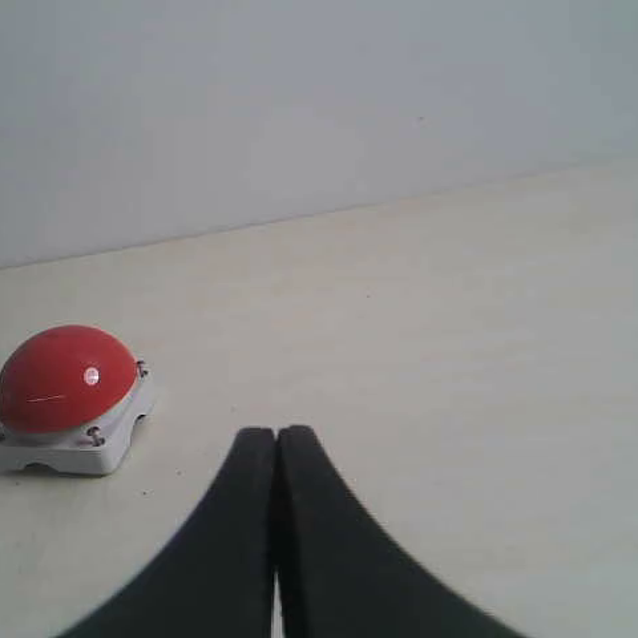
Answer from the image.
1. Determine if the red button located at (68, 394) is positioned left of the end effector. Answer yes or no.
Yes
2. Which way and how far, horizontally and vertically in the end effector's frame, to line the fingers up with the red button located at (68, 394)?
Aligning the claw with the red button located at (68, 394) in the gripper frame takes 122 mm to the left and 124 mm down.
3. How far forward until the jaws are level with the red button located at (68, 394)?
Along the gripper's pointing direction, the red button located at (68, 394) lies ahead of the fingertips by 257 mm.
